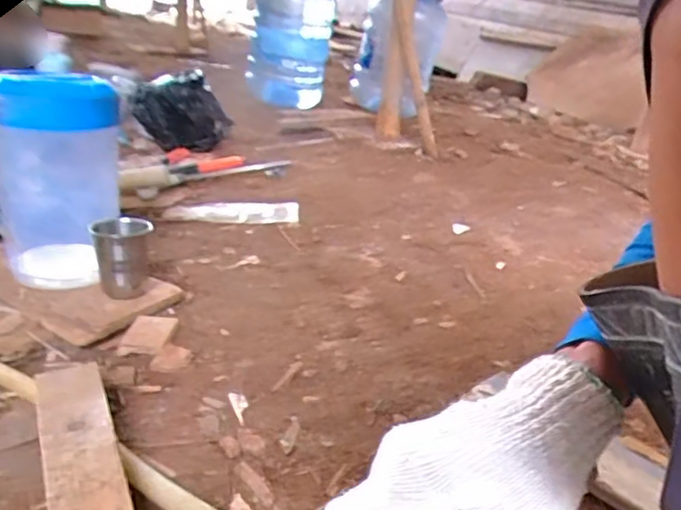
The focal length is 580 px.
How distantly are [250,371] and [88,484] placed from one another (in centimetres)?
24.6

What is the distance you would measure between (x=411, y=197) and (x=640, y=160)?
1.22 metres

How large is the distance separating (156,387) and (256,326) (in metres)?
0.15

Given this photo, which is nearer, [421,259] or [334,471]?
[334,471]

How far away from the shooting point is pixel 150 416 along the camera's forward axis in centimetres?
58.2

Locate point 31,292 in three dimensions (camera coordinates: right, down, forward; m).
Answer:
(-0.403, 0.049, 0.758)

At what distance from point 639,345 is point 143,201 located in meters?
1.04

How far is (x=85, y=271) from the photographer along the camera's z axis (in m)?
0.80

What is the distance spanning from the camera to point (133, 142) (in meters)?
1.60

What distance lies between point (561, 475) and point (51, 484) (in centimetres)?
36.3

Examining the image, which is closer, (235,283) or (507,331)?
(507,331)

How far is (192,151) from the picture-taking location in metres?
1.43

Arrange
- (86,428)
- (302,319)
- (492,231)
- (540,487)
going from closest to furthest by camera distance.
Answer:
1. (540,487)
2. (86,428)
3. (302,319)
4. (492,231)

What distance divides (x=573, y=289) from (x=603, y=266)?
0.15m

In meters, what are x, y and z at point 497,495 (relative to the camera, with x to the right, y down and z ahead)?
(0.071, 0.109, 0.262)

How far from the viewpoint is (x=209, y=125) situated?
1.54 m

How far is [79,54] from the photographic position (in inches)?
97.79

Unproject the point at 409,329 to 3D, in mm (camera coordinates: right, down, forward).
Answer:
(89, 96, 749)

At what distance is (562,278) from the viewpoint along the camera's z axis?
2.999 ft

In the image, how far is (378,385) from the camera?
0.64 metres

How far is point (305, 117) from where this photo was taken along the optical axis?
1.77 meters

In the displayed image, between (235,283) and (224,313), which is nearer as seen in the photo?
(224,313)

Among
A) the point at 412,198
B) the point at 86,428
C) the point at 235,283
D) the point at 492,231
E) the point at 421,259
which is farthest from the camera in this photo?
the point at 412,198
